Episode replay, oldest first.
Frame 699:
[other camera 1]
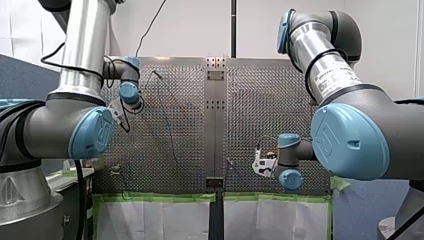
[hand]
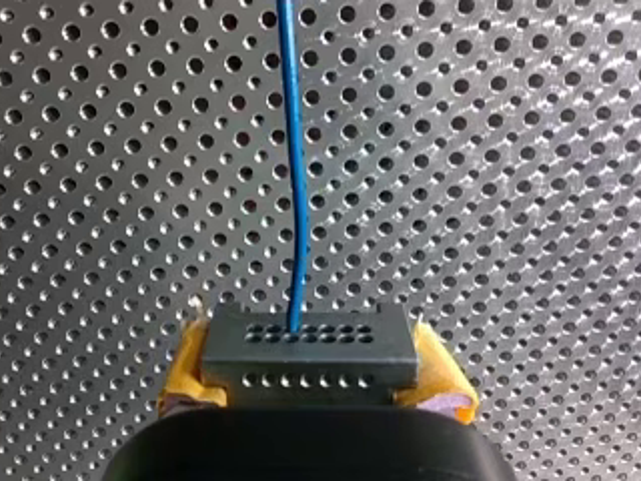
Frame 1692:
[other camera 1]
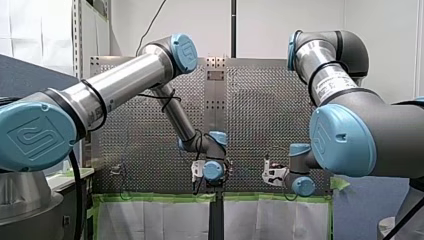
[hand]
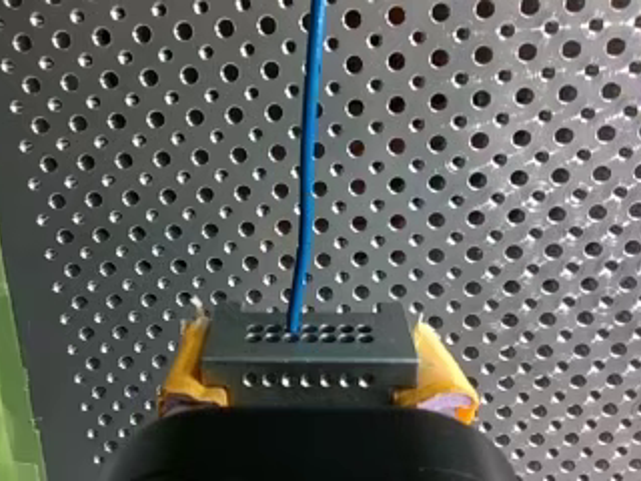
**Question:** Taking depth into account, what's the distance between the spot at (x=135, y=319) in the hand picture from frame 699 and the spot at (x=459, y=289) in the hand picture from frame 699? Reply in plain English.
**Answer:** It's about 20.7 centimetres.

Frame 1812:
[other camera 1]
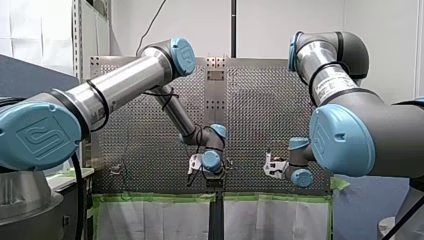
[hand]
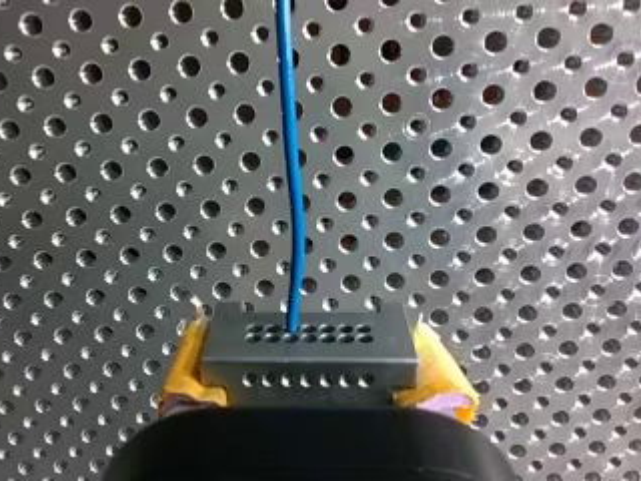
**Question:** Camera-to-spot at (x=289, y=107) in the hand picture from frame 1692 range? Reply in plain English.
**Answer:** Its depth is about 30.0 centimetres.

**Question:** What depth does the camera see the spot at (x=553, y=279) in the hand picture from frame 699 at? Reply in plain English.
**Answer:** 38.6 centimetres or so.

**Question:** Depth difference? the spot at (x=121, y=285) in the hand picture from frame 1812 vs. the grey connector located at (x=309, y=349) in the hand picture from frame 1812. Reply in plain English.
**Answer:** Something like 16.4 centimetres.

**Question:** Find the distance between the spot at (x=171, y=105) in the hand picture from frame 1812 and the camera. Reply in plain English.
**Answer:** I'd estimate 24.8 centimetres.

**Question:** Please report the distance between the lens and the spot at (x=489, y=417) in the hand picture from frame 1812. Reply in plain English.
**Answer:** Estimated at 30.5 centimetres.

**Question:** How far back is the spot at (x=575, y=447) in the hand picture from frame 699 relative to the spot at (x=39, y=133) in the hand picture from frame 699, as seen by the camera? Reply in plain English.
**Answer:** 11.8 centimetres.

